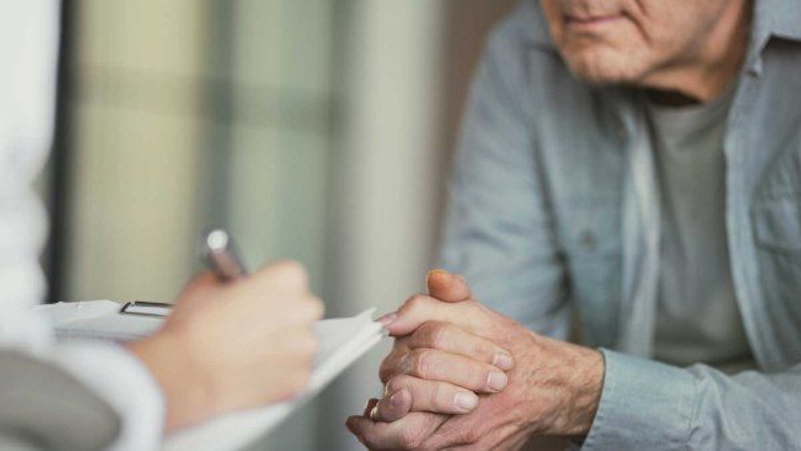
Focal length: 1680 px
* **nearer of pixel [207, 374] and the clipboard clip at [146, 308]:** Pixel [207, 374].
* **nearer of the silver pen at [222, 255] and pixel [721, 351]:** The silver pen at [222, 255].
* **pixel [572, 35] depth from viewpoint:** 2.2 metres.
* **pixel [690, 264] depth value:** 2.4 metres.
* **the silver pen at [222, 255] to pixel [690, 264] dist:** 1.1 metres.
